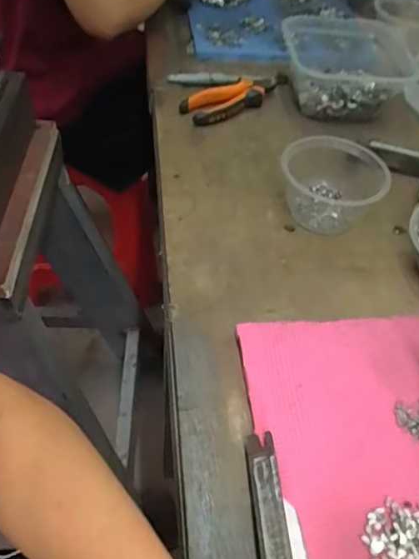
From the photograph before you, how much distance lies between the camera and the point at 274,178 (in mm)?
600

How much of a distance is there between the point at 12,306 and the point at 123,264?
2.941ft

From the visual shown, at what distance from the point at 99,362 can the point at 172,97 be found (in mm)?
678

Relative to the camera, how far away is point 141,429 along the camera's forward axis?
988mm

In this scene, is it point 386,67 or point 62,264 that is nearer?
point 386,67

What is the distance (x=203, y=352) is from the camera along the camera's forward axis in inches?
17.54

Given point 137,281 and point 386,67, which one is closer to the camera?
point 386,67

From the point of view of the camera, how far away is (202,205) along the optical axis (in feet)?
1.87

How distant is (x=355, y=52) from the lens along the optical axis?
83.0cm

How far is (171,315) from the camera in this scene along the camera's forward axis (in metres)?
0.47

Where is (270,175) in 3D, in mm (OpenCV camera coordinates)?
(73, -125, 607)

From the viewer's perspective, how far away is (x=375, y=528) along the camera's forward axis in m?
0.35

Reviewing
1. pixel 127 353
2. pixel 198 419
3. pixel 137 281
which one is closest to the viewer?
pixel 198 419

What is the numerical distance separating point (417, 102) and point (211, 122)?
0.31 metres

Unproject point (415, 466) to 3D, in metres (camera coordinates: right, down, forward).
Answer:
(0.157, 0.143, 0.383)

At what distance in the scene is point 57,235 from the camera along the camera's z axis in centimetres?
78.5

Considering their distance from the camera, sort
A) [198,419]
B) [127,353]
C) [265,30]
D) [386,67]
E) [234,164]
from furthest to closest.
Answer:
1. [127,353]
2. [265,30]
3. [386,67]
4. [234,164]
5. [198,419]

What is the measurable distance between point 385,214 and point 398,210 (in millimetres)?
21

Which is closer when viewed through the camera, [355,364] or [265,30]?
[355,364]

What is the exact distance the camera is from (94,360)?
1.18 meters

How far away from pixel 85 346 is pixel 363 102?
2.600ft

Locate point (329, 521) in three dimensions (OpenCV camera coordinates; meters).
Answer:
(0.085, 0.170, 0.355)

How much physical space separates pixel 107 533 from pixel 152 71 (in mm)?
668
